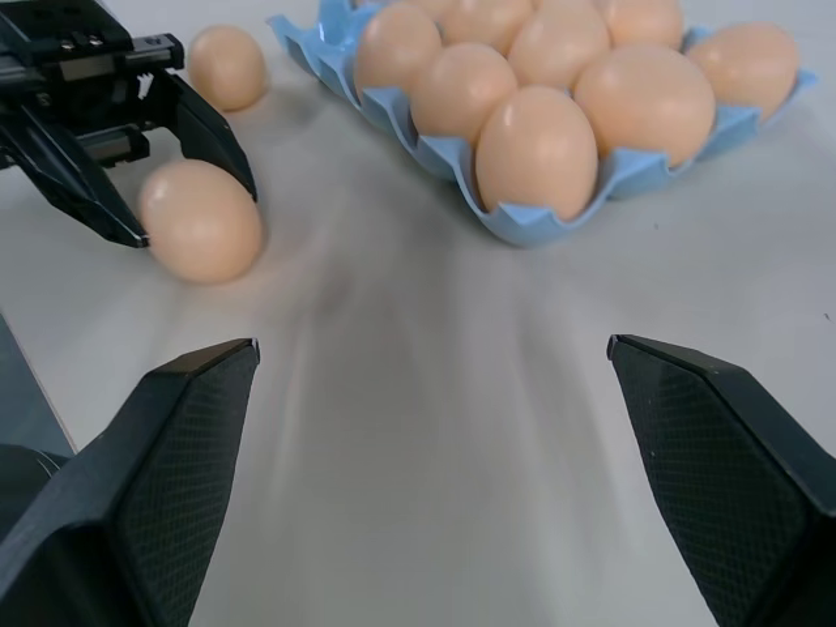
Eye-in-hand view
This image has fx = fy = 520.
Query: Would cropping away the left half of this picture keep the tan egg at pixel x=199, y=214 in view?
Result: no
Query: Should the operator aim the camera further right or left to frame the tan egg at pixel x=199, y=214 in the middle?
Result: left
